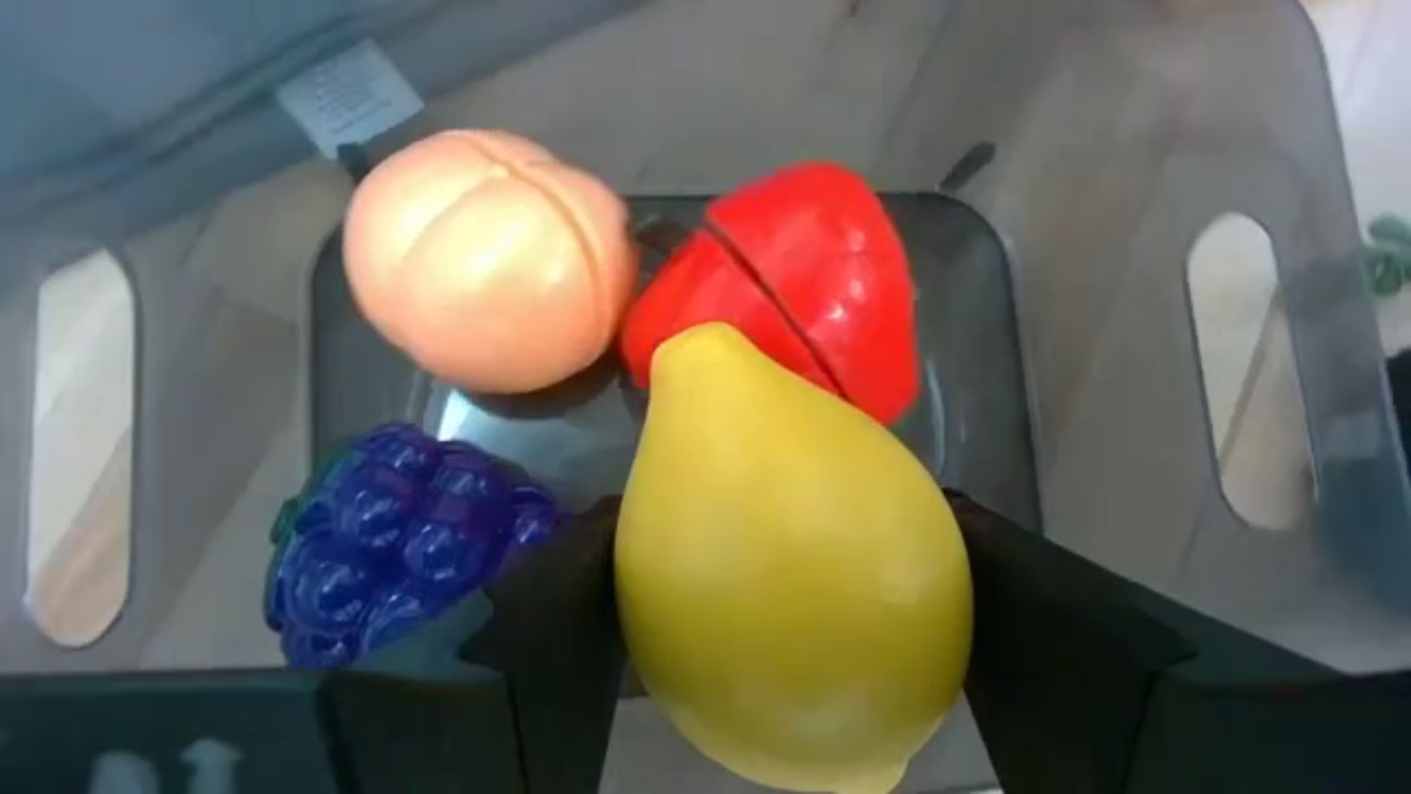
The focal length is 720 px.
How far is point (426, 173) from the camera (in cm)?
12.5
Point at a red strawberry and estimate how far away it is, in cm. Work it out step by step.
Pixel: (788, 283)
Opposite edges: (665, 264), (914, 302)
Size in the image = sqrt((914 - 665)**2 + (302 - 264)**2) = 252 px
Physical size ~ 4.8 cm
Distance from the camera = focal length * physical size / size in the image = 720 * 4.8 / 252 = 13.7 cm
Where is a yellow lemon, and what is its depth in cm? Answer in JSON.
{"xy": [790, 570], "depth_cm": 7.5}
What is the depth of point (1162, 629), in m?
0.064
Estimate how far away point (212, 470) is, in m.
0.158
